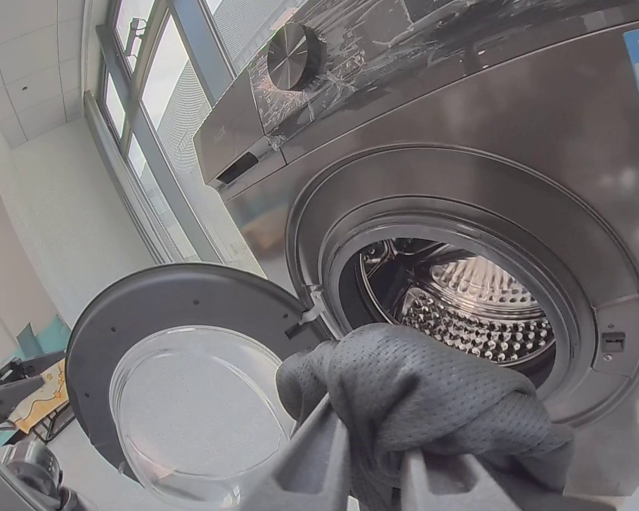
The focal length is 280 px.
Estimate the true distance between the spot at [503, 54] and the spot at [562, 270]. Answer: approximately 174mm
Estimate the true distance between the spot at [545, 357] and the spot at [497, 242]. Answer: approximately 227mm
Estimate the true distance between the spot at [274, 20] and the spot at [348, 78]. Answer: approximately 1135mm
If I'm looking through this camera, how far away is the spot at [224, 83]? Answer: approximately 1236mm
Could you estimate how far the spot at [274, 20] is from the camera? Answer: approximately 952mm
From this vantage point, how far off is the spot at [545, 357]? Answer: approximately 293mm
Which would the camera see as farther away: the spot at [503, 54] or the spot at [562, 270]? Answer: the spot at [562, 270]
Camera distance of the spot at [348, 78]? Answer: approximately 199mm
